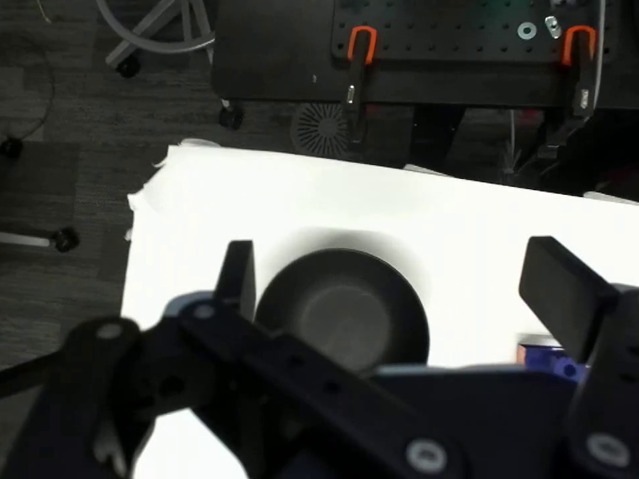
Prompt: What is the direct line distance between the spot at (578, 452) and the spot at (289, 416), in inches?
Response: Straight line: 1.7 inches.

Prompt: Which lies at the greater depth: the spot at (210, 100) or the spot at (454, 332)?
Response: The spot at (210, 100) is the farther one.

Prompt: Which is further off, the spot at (156, 104) or the spot at (289, 416)?
Response: Looks like the spot at (156, 104).

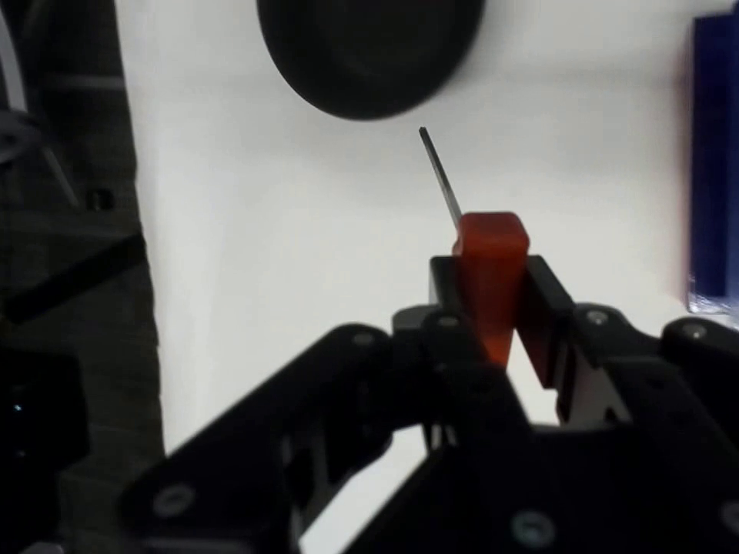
Prompt: What is the direct line distance between the spot at (585, 368) and the spot at (88, 382), in inches?
Response: Straight line: 71.4 inches.

Prompt: Which lies at the greater depth: the spot at (736, 178) or the spot at (640, 394)?
Response: The spot at (736, 178) is the farther one.

Prompt: Which is further off, the spot at (157, 108) or the spot at (88, 382)?
Response: Looks like the spot at (88, 382).

